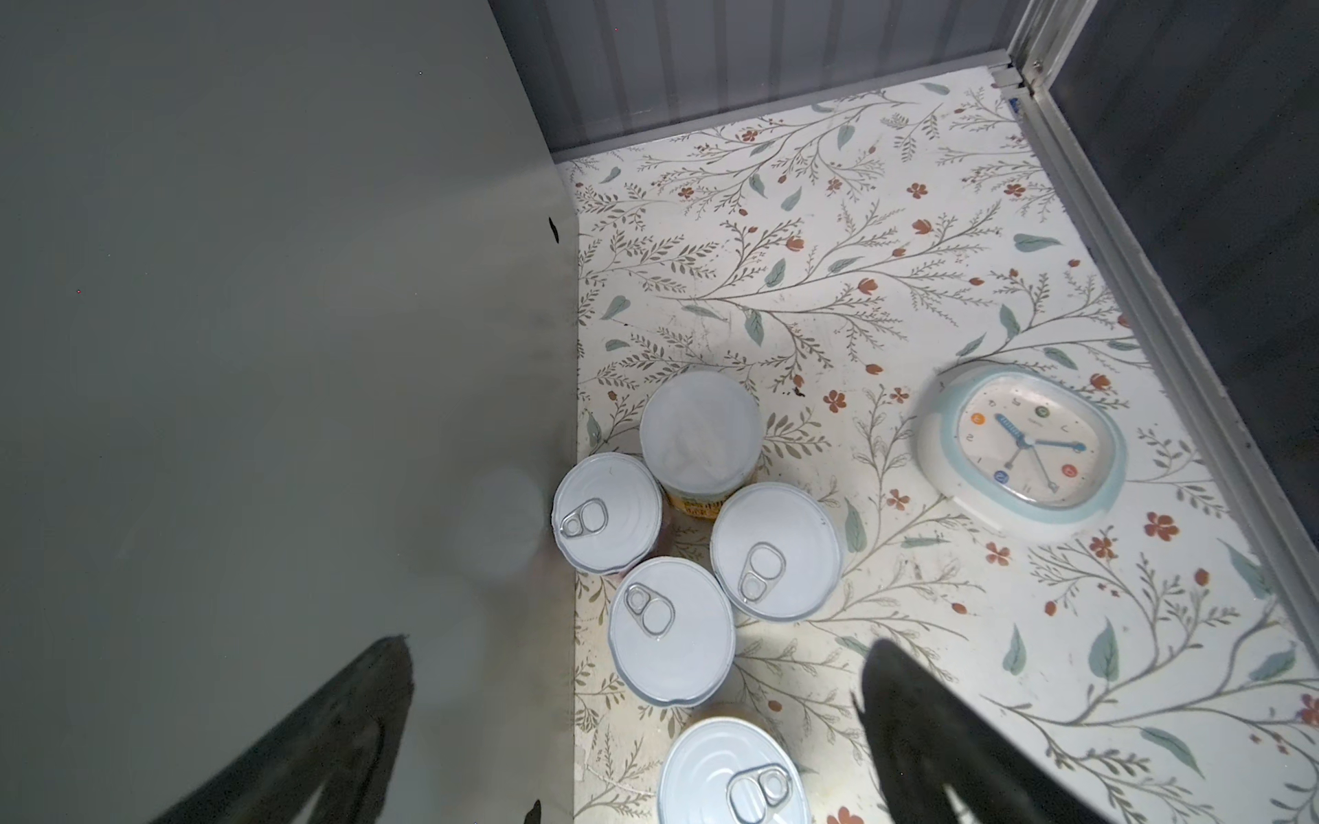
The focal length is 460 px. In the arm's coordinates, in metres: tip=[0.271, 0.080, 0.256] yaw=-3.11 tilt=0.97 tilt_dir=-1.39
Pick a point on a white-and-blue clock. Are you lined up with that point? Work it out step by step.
White-and-blue clock: pixel (1019, 448)
Where the gripper would land, going straight down: (705, 661)
Error right in the image ≈ 0.205 m
Error up in the image ≈ 0.110 m
Image right, in the arm's axes = (cos(yaw), sin(yaw)) = (cos(-3.11), sin(-3.11)) = (-1.000, -0.032)
Image up, in the arm's axes = (-sin(yaw), cos(yaw)) = (0.032, -1.000)
Move = error right × image right + error up × image up = 0.205 × (-1.000, -0.032) + 0.110 × (0.032, -1.000) = (-0.201, -0.117) m
New position = tip + move = (0.271, 0.080) + (-0.201, -0.117) = (0.070, -0.037) m
Length of the move = √((-0.201)² + (-0.117)²) = 0.233 m
Lined up (within 0.02 m)? 0.233 ≥ 0.02, so no
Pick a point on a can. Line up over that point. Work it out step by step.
Can: pixel (776, 547)
Where the gripper would land, going straight down: (705, 661)
Error right in the image ≈ 0.046 m
Error up in the image ≈ 0.055 m
Image right, in the arm's axes = (cos(yaw), sin(yaw)) = (cos(-3.11), sin(-3.11)) = (-1.000, -0.032)
Image up, in the arm's axes = (-sin(yaw), cos(yaw)) = (0.032, -1.000)
Move = error right × image right + error up × image up = 0.046 × (-1.000, -0.032) + 0.055 × (0.032, -1.000) = (-0.044, -0.056) m
New position = tip + move = (0.271, 0.080) + (-0.044, -0.056) = (0.227, 0.024) m
Length of the move = √((-0.044)² + (-0.056)²) = 0.071 m
Lined up already (within 0.02 m)? 0.071 ≥ 0.02, so no
